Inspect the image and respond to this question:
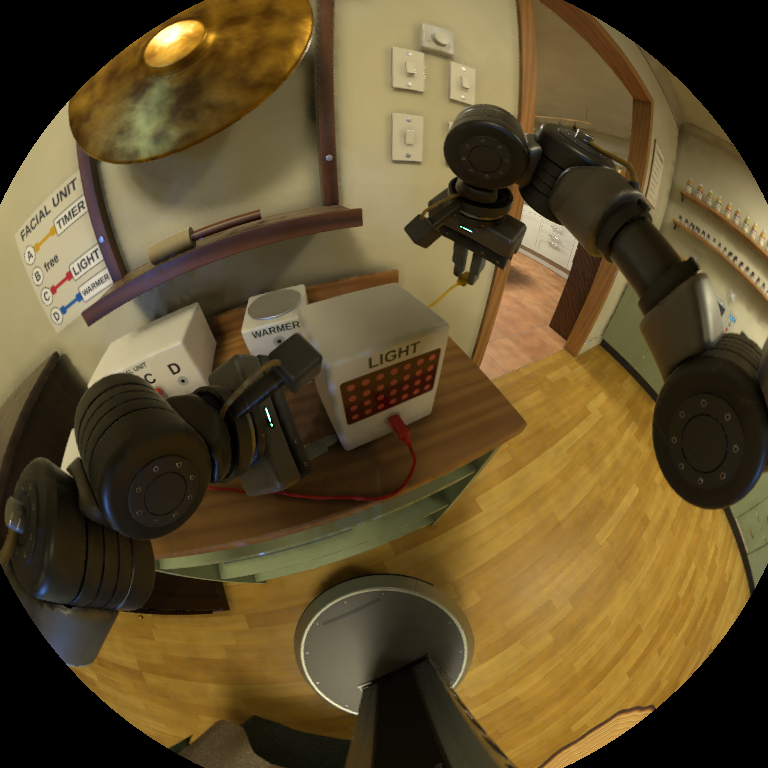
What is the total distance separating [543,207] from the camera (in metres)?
0.158

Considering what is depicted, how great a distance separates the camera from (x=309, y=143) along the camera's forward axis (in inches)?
12.32

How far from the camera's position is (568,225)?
5.56 inches

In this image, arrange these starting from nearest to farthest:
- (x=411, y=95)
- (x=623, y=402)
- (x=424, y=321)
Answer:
(x=424, y=321) → (x=411, y=95) → (x=623, y=402)

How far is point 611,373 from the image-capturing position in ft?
4.971

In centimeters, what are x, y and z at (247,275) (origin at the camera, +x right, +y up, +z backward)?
(-29.1, 23.1, -45.7)

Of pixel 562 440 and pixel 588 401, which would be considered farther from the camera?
pixel 588 401

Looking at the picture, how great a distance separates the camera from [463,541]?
2.832ft

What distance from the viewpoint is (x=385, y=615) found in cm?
50.9

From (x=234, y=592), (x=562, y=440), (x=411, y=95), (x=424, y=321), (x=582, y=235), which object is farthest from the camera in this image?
(x=562, y=440)

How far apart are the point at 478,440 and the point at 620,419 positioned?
176.0 centimetres

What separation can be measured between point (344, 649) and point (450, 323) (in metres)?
1.073

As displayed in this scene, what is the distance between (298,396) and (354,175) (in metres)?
0.448

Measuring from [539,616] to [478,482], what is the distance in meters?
0.705

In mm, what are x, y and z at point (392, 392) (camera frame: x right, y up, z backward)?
(9, -9, -267)

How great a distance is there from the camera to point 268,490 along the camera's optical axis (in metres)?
0.170

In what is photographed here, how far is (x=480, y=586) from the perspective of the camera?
72.5 cm

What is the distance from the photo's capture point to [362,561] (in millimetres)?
820

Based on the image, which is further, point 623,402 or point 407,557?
point 623,402

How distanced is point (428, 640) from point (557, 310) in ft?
7.553

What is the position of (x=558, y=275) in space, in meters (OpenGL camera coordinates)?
(2.517, 1.565, -2.856)

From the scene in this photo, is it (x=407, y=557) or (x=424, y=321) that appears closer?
(x=424, y=321)

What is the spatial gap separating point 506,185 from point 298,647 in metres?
1.039
